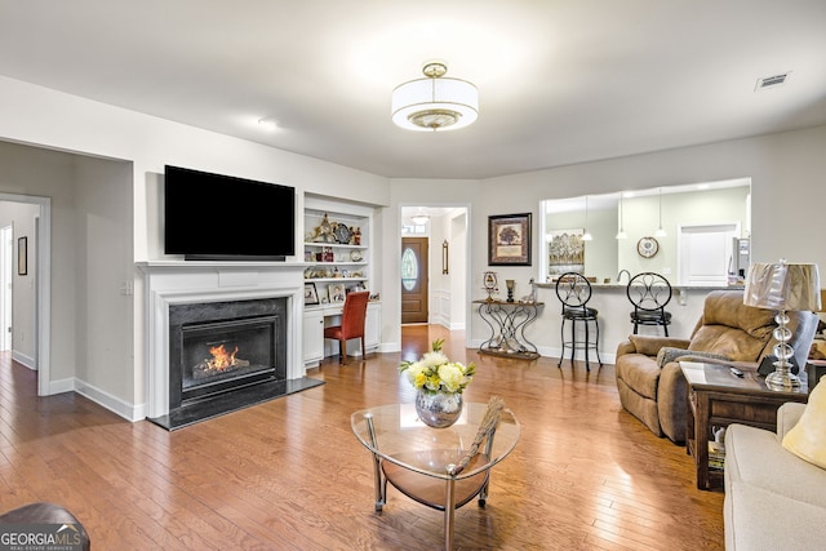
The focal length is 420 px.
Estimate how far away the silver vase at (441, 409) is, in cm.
218.2
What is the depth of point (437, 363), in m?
2.154
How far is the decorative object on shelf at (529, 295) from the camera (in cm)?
608.2
